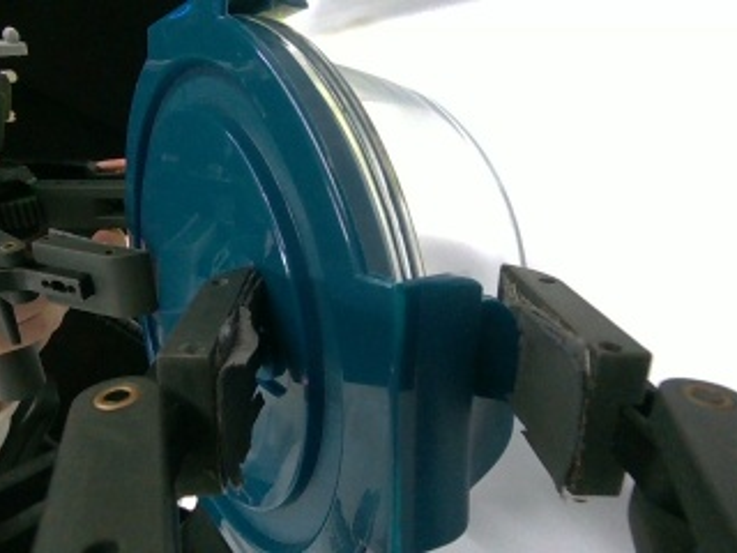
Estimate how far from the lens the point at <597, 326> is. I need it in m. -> That's 0.076 m.
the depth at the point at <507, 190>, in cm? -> It's 20.4 cm away.
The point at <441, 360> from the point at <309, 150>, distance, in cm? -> About 3.9 cm, straight-line.
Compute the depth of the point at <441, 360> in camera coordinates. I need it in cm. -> Maybe 7.5 cm.
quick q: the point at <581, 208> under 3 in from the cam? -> Nope
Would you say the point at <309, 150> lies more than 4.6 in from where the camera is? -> Nope
